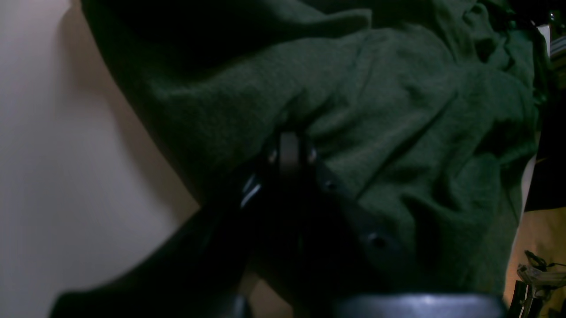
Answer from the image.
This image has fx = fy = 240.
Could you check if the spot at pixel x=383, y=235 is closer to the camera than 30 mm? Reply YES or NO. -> NO.
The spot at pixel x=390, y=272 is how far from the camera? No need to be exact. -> I'd say 55 mm.
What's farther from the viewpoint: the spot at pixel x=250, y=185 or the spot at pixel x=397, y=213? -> Looks like the spot at pixel x=397, y=213.
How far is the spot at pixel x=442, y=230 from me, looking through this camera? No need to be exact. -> Around 148 mm.
